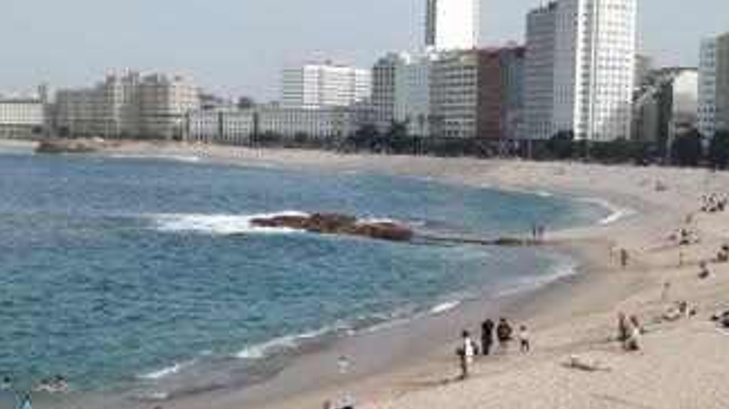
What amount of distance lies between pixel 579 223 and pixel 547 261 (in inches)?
840

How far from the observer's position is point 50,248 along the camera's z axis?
54.5 metres

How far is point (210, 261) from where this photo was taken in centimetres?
4873

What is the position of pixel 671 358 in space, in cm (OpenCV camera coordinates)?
(696, 349, 2565)

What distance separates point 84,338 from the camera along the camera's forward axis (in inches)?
1222

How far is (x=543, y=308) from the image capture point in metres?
36.1

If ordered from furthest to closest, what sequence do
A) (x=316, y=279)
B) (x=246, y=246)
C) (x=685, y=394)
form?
(x=246, y=246)
(x=316, y=279)
(x=685, y=394)

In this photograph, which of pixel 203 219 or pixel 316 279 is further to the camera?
pixel 203 219

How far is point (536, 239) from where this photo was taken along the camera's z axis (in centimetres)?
5729

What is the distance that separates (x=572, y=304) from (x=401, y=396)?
1513 centimetres

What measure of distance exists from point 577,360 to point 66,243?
36896mm

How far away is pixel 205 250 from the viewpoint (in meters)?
53.5

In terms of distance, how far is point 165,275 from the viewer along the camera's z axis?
44.3 metres

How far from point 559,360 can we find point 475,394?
3844 mm

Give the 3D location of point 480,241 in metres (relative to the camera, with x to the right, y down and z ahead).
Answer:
(5.90, 1.90, 58.04)

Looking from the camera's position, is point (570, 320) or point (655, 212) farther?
point (655, 212)

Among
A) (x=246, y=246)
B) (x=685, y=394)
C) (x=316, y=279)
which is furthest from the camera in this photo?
(x=246, y=246)

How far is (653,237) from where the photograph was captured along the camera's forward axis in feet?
189

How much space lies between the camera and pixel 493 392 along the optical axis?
890 inches

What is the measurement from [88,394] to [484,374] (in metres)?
8.62

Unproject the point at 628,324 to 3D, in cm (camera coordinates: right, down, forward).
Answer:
(652, 297, 2793)

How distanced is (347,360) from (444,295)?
11.3 metres

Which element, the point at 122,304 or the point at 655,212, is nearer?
the point at 122,304
